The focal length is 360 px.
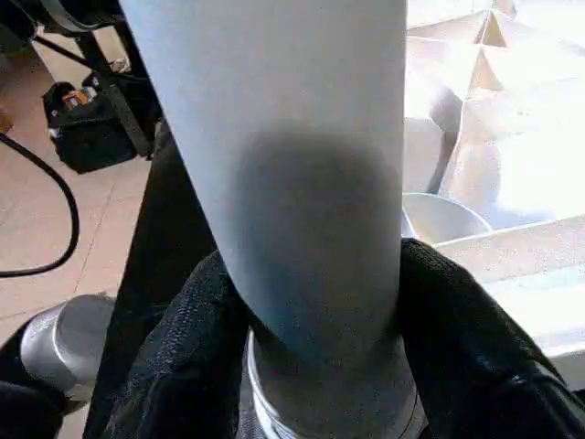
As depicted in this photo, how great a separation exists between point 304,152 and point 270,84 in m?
0.011

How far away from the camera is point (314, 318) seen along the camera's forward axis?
0.253ft

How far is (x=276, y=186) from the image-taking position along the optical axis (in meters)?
0.060

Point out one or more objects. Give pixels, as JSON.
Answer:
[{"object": "black stand", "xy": [159, 251]}]

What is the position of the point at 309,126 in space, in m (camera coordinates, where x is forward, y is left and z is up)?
(0.055, -0.003, 0.015)

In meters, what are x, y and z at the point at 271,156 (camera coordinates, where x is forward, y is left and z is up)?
(0.057, 0.003, 0.011)

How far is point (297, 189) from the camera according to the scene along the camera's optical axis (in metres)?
0.060

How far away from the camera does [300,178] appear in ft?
0.194

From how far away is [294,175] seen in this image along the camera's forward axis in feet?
0.193

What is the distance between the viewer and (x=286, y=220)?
63mm

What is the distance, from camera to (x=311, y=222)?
0.064m

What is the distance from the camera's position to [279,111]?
5.4 centimetres
